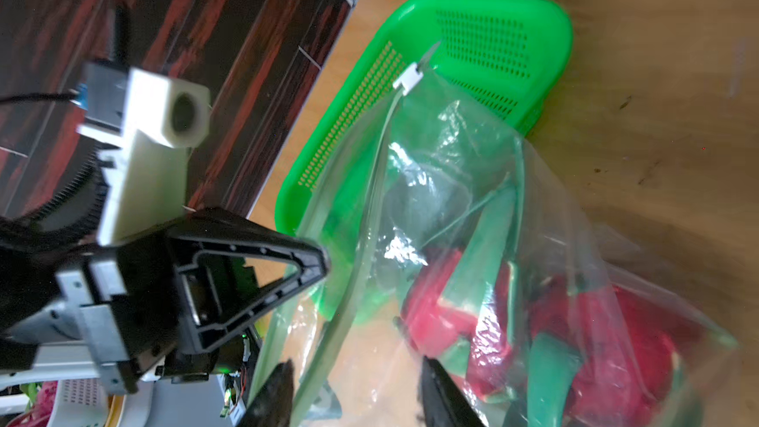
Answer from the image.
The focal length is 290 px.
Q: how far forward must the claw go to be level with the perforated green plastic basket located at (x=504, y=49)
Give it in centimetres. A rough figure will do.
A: 32 cm.
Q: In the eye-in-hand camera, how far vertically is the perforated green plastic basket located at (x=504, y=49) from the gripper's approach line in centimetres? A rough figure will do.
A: 9 cm up.
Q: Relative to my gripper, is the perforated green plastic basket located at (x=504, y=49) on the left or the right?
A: Right.
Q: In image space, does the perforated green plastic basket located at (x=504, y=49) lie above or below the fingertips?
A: Above.
